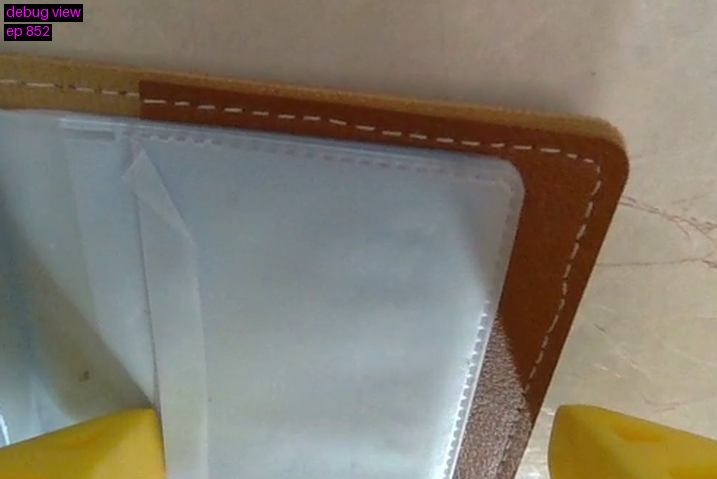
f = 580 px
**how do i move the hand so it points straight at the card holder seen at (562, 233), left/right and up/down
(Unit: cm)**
2.7 to the right / 3.7 up

